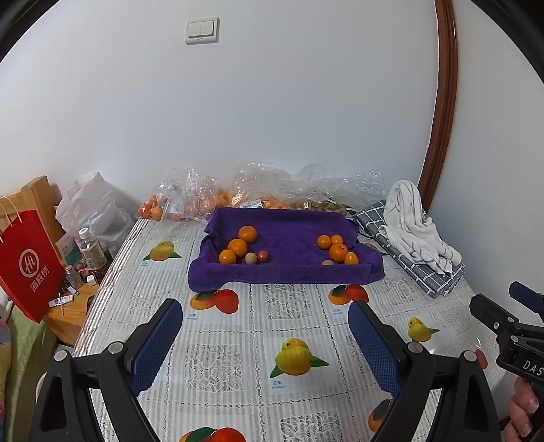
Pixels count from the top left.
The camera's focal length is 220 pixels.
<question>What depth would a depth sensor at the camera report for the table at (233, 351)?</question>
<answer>0.274 m</answer>
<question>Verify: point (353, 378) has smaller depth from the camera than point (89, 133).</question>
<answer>yes</answer>
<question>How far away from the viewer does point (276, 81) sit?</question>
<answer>0.522 m</answer>
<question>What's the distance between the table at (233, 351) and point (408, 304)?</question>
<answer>0.349 m</answer>
